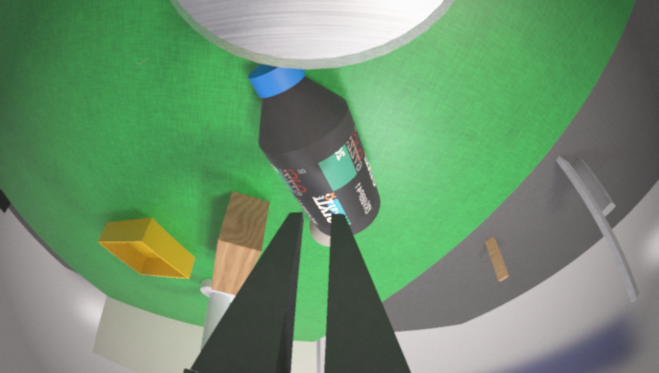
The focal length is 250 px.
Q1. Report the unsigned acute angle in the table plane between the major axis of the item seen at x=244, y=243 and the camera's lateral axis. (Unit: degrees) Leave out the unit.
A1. 64

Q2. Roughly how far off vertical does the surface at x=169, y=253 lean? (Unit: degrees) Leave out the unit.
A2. 0

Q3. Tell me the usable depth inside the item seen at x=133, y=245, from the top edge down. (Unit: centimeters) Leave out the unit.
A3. 3.7

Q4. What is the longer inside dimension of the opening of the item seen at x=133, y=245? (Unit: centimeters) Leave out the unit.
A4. 13.0

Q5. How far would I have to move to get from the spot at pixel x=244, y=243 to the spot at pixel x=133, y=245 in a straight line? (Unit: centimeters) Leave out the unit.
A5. 31.6

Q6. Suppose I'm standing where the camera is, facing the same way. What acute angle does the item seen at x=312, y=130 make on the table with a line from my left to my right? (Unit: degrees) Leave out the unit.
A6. 70

